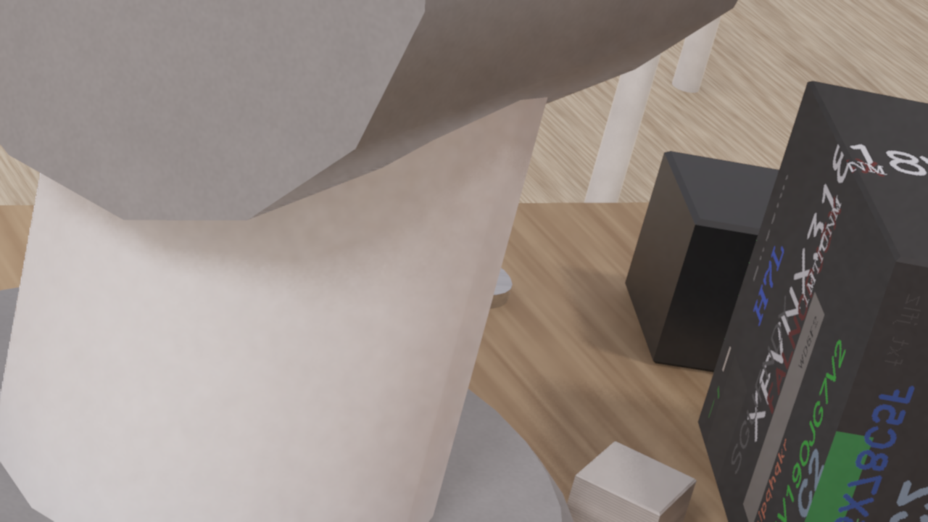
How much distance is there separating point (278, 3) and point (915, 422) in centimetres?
18.4

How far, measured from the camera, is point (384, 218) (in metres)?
0.373

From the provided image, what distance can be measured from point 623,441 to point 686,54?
1.976 meters

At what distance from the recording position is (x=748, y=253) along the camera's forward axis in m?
0.567

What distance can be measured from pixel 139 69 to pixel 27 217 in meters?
0.231

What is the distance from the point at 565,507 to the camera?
1.475ft

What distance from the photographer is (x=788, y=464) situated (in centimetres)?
48.9

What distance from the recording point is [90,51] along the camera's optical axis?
351 millimetres

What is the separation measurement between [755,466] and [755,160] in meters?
1.897

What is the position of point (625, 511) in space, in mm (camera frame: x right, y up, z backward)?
(31, -49, -486)

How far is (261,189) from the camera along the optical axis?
0.340 meters

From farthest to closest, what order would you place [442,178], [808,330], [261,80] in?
[808,330] > [442,178] > [261,80]

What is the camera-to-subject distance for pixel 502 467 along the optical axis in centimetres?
45.1

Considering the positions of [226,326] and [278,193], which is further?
[226,326]

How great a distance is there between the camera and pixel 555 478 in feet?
1.714

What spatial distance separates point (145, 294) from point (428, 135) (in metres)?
0.053

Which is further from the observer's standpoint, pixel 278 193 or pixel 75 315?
pixel 75 315

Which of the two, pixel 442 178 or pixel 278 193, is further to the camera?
pixel 442 178

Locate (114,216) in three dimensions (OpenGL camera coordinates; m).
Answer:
(-0.053, 0.007, -0.378)

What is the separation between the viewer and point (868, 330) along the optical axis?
45.7 cm

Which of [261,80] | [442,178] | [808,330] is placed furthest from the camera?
[808,330]

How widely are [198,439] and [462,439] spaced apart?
0.081 metres

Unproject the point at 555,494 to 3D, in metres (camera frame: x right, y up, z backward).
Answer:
(0.016, -0.042, -0.447)
